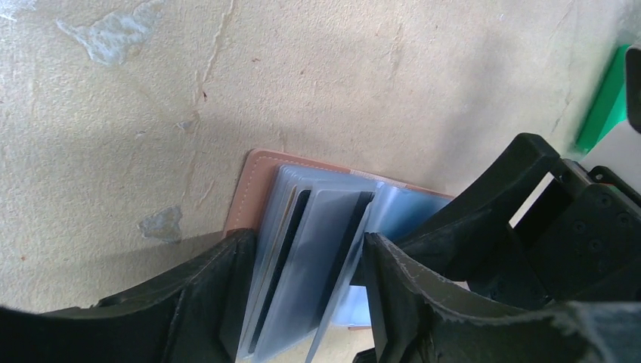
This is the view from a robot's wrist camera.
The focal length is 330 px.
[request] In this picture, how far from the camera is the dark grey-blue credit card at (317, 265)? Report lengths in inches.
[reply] 6.6 inches
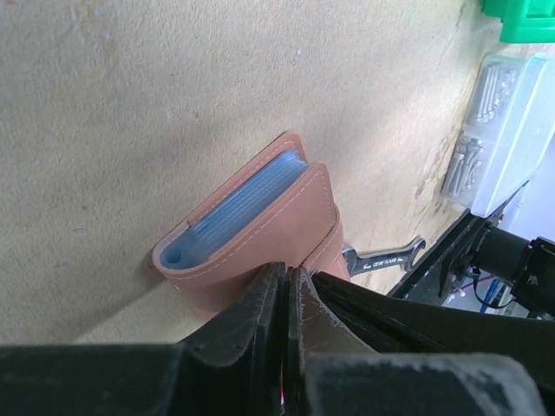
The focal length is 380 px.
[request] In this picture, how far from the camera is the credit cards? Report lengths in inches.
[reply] 5.5 inches
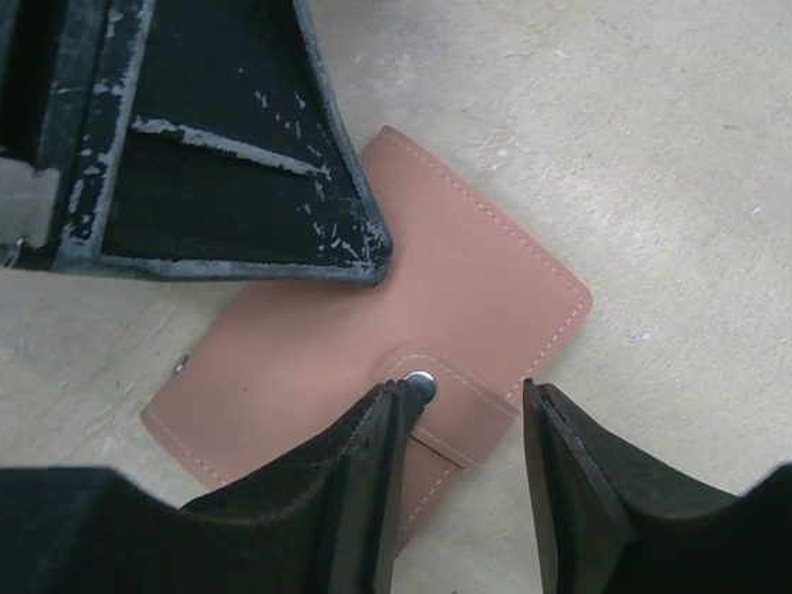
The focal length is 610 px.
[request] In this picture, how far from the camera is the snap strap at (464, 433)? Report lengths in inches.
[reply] 6.5 inches
